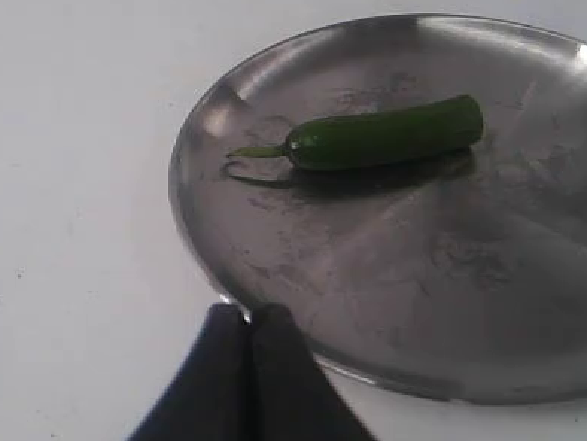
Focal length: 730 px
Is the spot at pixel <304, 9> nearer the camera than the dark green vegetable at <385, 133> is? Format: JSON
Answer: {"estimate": false}
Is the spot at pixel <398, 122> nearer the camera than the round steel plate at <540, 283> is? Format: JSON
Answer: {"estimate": false}
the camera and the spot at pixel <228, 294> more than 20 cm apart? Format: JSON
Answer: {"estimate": true}
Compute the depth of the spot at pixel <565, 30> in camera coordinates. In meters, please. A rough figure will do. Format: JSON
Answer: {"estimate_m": 0.46}
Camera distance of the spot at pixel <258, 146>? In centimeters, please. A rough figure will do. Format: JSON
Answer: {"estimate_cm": 38}
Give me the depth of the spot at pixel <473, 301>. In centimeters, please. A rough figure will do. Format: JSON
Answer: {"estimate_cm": 31}
